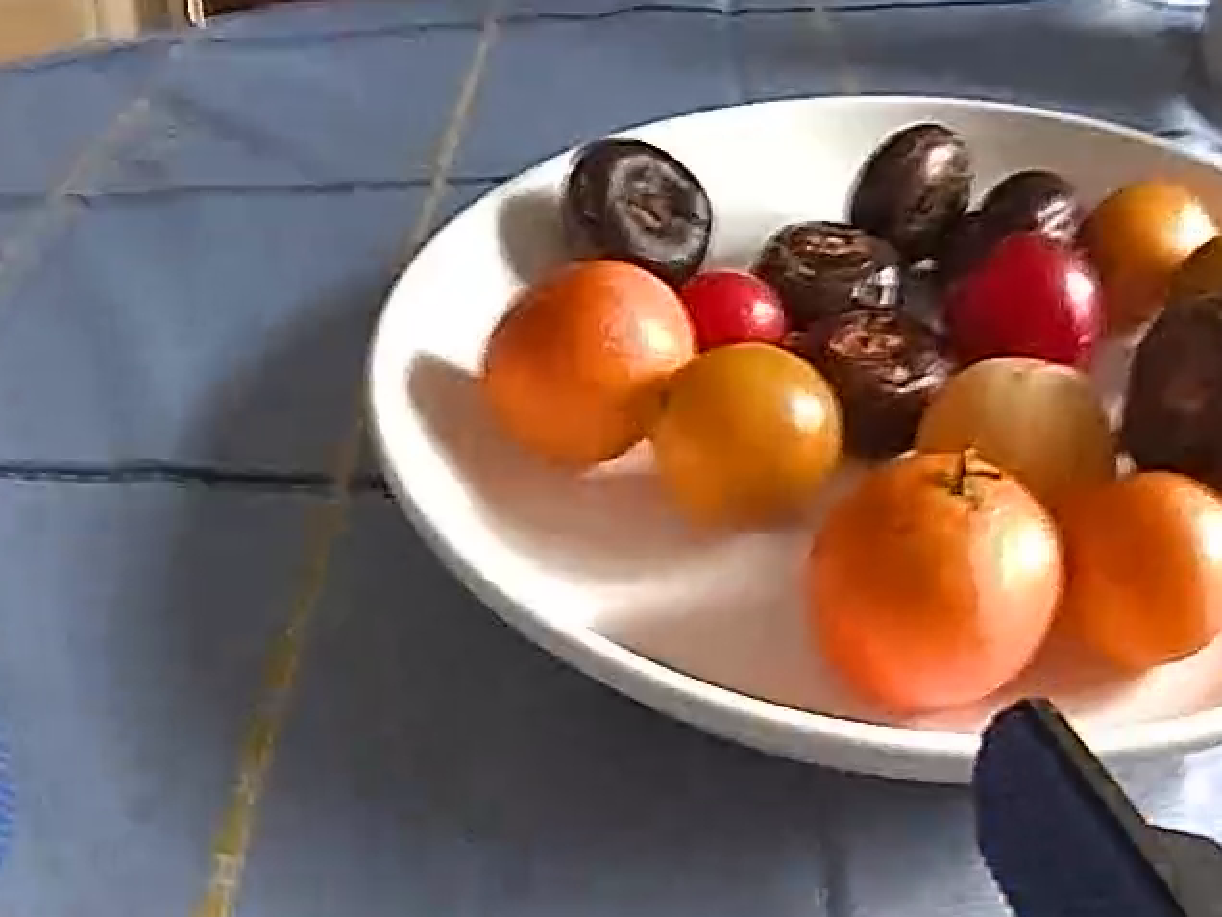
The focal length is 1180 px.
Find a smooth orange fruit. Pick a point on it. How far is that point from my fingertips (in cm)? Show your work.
Where the fingertips would meet: pixel (489, 692), depth ≈ 13.1 cm
Smooth orange fruit: pixel (586, 346), depth ≈ 24.3 cm
Ahead = object depth − fingertip depth = 24.3 − 13.1 = 11.2 cm
Right of the fingertips ≈ 2.0 cm
Down from the fingertips ≈ -4.2 cm
Total distance = √(ahead² + right² + down²) = √(11.2² + 2.0² + (-4.2)²) = 12.1 cm
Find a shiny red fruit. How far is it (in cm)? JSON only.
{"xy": [1036, 304], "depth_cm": 24.6}
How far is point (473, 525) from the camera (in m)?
0.227
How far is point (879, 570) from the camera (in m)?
0.183
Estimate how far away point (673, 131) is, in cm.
35.0
